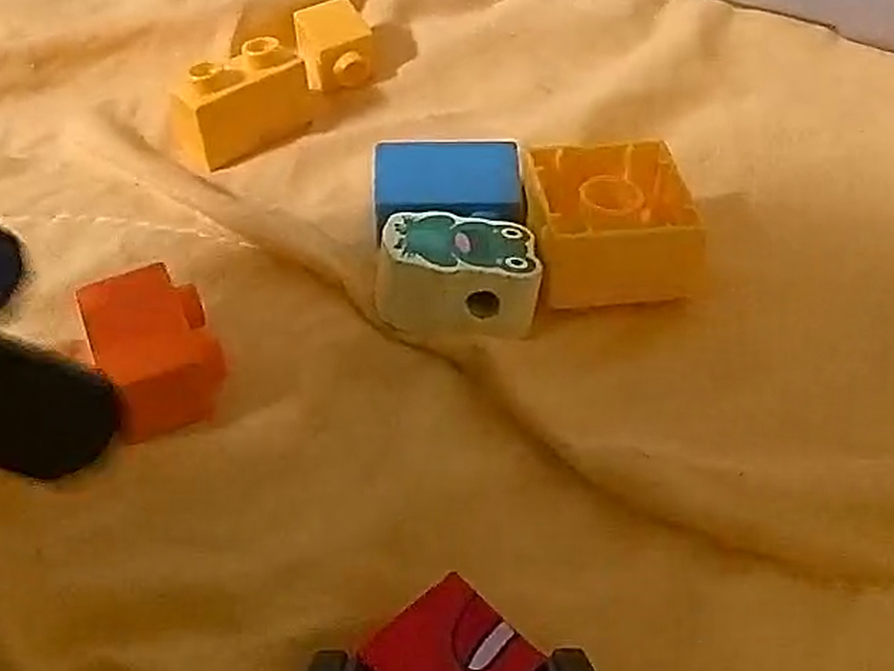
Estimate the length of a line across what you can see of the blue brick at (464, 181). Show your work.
True span ~ 3.0 cm
Opposite edges: (375, 187), (521, 178)
Span in pixels = sqrt((521 - 375)**2 + (187 - 178)**2) = 146 px
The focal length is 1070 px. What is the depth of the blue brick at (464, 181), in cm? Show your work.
Depth = focal length * true span / span in pixels = 1070 * 3.0 / 146 = 22.0 cm
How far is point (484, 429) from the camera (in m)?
0.187
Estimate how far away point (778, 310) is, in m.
0.203
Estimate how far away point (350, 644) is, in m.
0.161
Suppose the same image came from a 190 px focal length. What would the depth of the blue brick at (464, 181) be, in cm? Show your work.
Depth = focal length * true span / span in pixels = 190 * 3.0 / 146 = 3.9 cm
